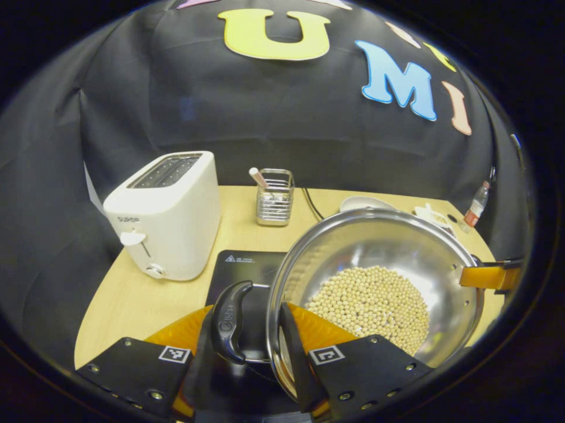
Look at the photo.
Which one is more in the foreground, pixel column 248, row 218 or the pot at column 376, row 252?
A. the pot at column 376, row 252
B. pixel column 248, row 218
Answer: A
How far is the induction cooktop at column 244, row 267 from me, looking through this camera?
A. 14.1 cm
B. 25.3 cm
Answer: B
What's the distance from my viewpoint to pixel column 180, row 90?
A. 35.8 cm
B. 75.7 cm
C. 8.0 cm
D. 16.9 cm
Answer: A
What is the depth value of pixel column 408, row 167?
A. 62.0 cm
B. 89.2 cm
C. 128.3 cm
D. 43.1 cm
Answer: A
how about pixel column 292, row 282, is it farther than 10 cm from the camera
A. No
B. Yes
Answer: B
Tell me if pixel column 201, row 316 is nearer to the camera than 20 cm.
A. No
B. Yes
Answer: B
